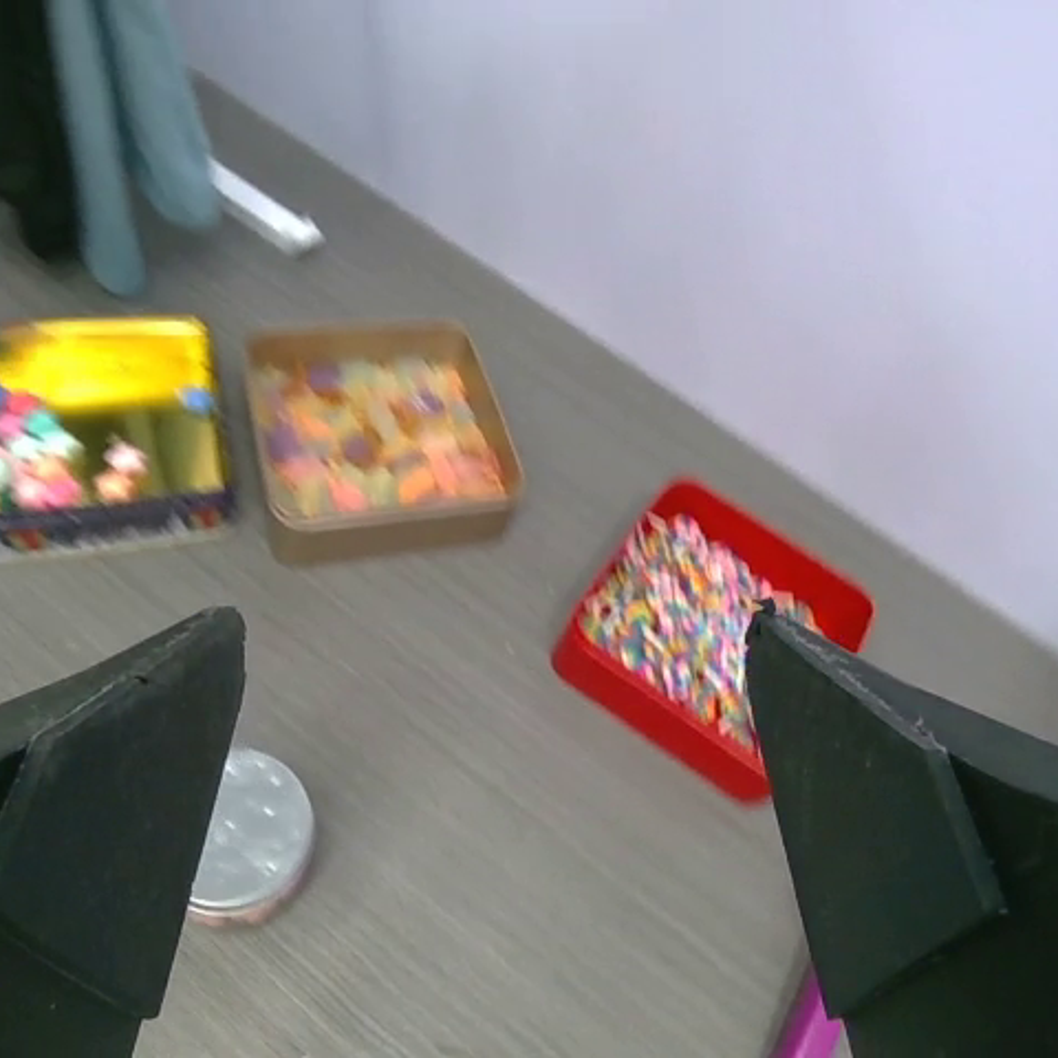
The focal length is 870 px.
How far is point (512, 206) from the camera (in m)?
0.80
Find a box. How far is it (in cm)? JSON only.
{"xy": [444, 523], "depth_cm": 62.5}
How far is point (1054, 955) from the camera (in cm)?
6.7
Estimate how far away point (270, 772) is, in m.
0.47
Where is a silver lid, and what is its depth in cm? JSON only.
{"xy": [256, 849], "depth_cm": 44.1}
